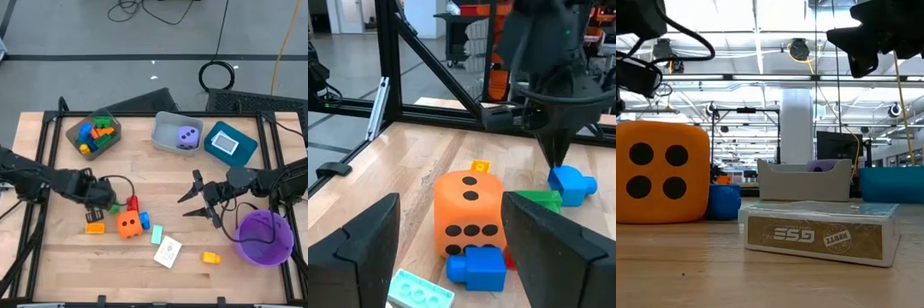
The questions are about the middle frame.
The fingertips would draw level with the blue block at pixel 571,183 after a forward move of 248 millimetres.
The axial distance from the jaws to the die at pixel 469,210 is 148 millimetres.
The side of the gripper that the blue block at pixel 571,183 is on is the right.
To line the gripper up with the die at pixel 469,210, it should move 36 millimetres right and 95 millimetres down.
